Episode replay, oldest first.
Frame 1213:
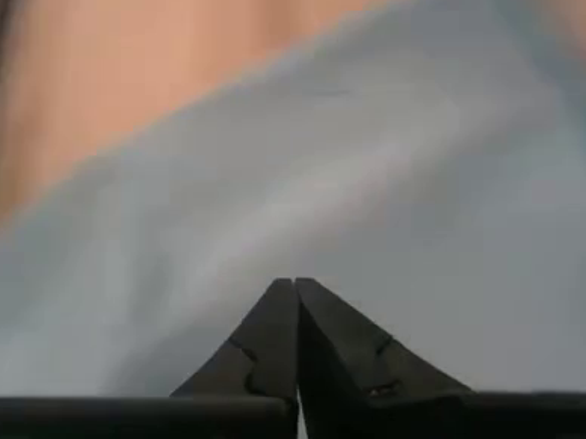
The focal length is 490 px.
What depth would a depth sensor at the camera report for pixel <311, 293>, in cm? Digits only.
9.7
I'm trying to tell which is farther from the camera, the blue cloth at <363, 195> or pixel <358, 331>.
blue cloth at <363, 195>
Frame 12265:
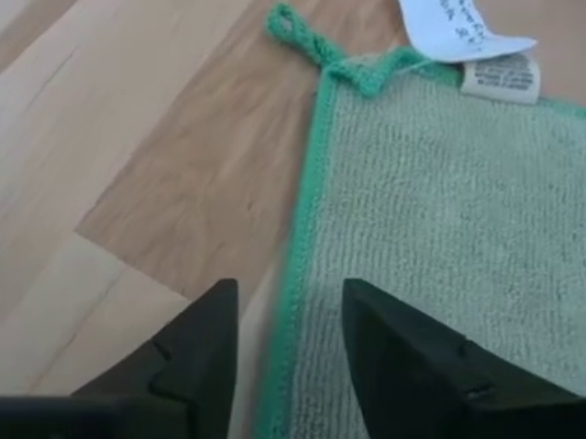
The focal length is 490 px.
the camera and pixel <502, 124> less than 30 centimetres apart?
Yes
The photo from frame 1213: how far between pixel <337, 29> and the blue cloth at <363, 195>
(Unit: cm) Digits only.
7.9
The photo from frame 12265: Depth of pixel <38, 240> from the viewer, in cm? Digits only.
11.2
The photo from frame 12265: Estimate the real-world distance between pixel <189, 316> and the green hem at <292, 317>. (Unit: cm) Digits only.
4.4
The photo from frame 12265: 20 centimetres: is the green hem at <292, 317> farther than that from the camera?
No
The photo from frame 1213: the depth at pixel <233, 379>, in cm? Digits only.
6.2
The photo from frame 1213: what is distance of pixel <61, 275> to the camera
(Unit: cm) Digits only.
19.0
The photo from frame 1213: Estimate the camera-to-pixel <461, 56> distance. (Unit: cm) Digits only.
20.5
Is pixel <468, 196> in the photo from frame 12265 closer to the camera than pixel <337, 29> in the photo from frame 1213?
Yes
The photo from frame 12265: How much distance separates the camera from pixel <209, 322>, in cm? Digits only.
7.9
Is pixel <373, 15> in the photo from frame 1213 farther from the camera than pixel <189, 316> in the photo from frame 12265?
Yes
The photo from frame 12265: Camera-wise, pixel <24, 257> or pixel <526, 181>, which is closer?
pixel <24, 257>
